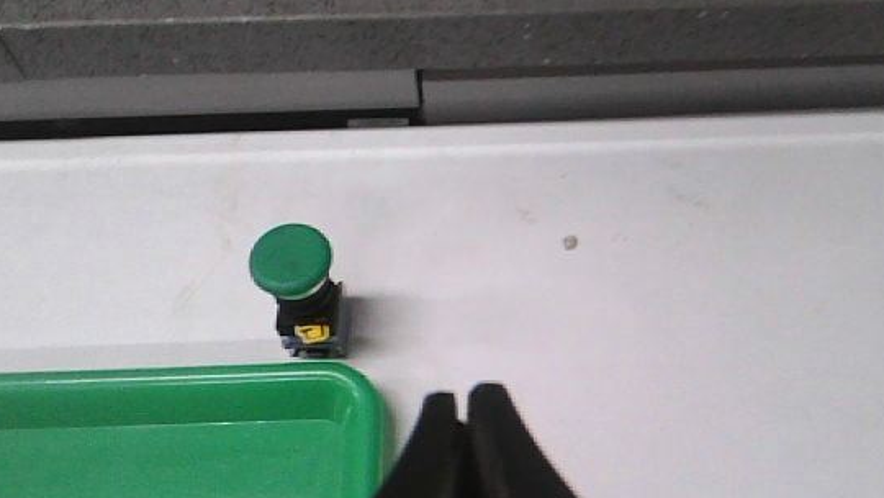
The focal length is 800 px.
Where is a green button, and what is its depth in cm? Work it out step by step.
Pixel: (290, 261)
Edges: (249, 262), (329, 262)
Size in the image = 329 - 249 = 80 px
True size ≈ 3.7 cm
Depth = focal length * true size / size in the image = 800 * 3.7 / 80 = 37.0 cm
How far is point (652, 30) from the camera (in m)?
0.44
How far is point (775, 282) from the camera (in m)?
0.45
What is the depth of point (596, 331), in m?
0.43
